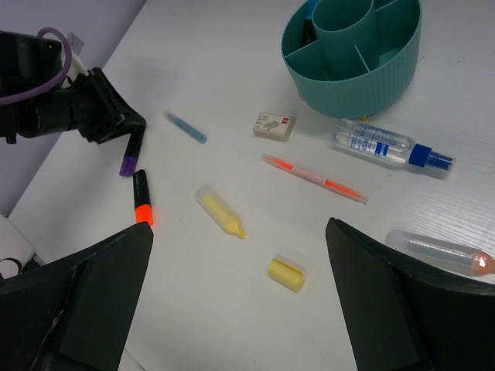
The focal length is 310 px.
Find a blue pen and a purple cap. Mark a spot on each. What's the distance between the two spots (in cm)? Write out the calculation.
Blue pen: pixel (195, 133), depth ≈ 49.7 cm
Purple cap: pixel (129, 162), depth ≈ 53.1 cm
Gap across the image ≈ 12.9 cm
Depth gap = 53.1 − 49.7 = 3.4 cm
Total distance = √(gap across the image² + depth gap²) = √(12.9² + 3.4²) = 13.3 cm
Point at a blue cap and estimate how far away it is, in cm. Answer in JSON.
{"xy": [421, 158], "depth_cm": 31.6}
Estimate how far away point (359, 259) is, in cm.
10.5
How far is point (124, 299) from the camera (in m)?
0.116
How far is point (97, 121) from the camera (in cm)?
46.7
